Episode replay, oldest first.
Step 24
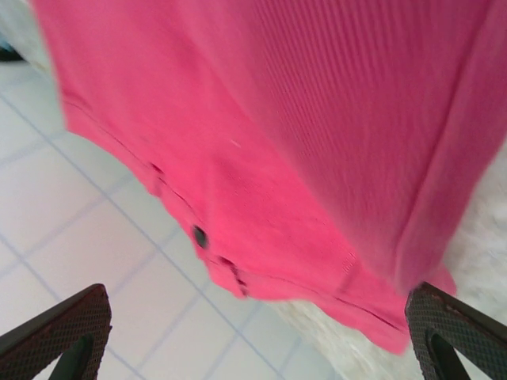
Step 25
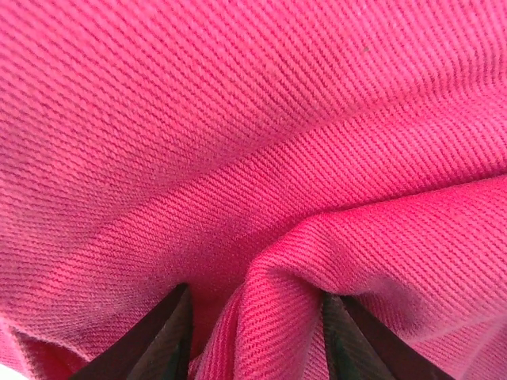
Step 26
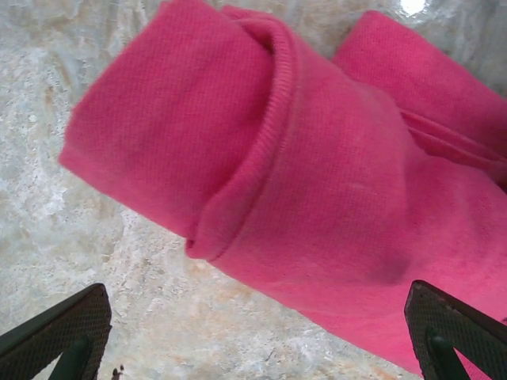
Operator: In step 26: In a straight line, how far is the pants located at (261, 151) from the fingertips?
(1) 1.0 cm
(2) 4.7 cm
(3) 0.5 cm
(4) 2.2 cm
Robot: 2
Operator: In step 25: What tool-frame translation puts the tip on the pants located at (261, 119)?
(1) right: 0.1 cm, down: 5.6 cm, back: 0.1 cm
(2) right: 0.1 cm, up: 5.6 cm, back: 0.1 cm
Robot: 2
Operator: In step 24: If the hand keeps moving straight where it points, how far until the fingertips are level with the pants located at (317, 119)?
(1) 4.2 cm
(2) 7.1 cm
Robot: 1
